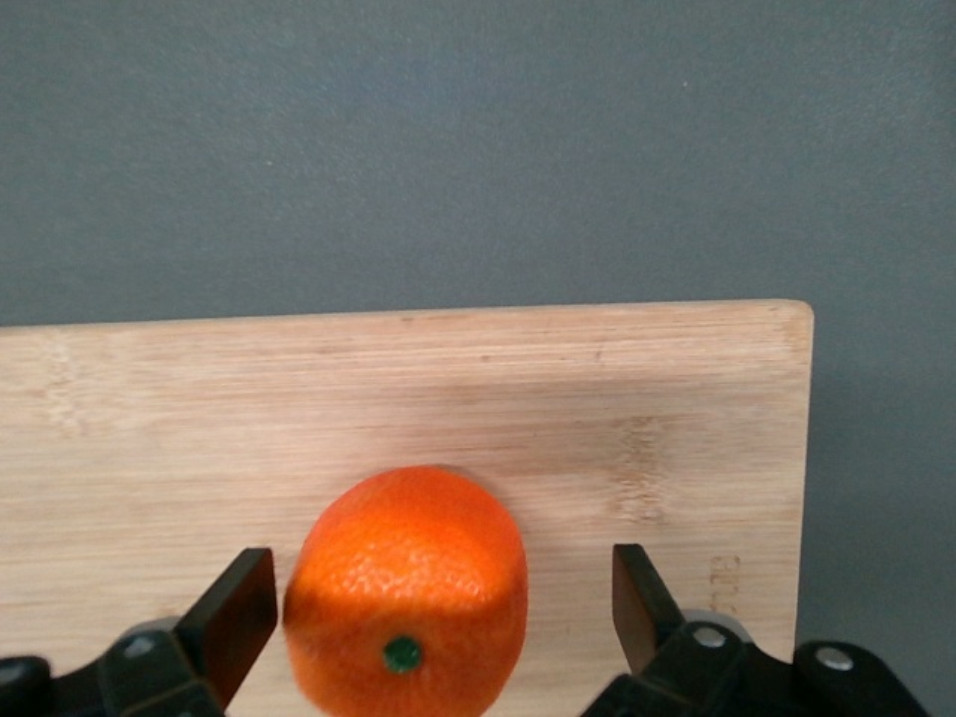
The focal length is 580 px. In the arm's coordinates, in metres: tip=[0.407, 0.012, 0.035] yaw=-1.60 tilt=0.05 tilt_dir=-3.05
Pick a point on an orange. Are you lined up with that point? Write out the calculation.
Orange: at (408, 590)
Going straight down, the gripper lands at: (446, 583)
Error right in the picture ≈ -0.007 m
Error up in the picture ≈ 0.012 m
Picture right, in the arm's axes = (cos(yaw), sin(yaw)) = (cos(-1.60), sin(-1.60)) = (-0.029, -1.000)
Picture up, in the arm's axes = (-sin(yaw), cos(yaw)) = (1.000, -0.029)
Move = error right × picture right + error up × picture up = -0.007 × (-0.029, -1.000) + 0.012 × (1.000, -0.029) = (0.012, 0.007) m
Goal = tip + move = (0.407, 0.012) + (0.012, 0.007) = (0.419, 0.019) m
Distance to move = √(0.012² + 0.007²) = 0.014 m
Lined up (within 0.02 m)? 0.014 < 0.02, so yes
